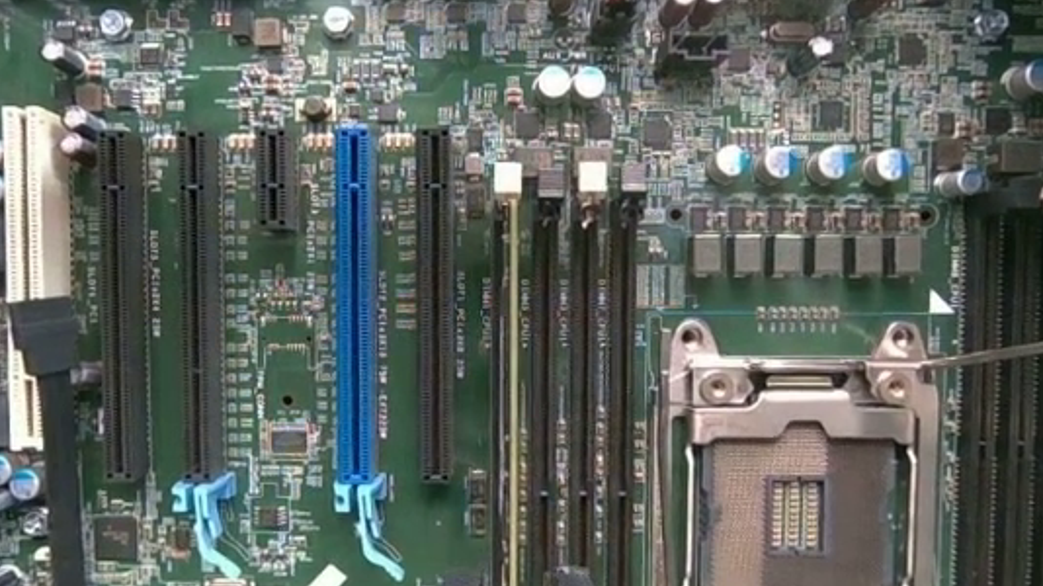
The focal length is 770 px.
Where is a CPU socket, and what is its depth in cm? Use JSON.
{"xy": [803, 460], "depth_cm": 20.1}
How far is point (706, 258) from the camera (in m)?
0.197
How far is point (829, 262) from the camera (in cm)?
19.6
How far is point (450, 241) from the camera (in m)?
0.198
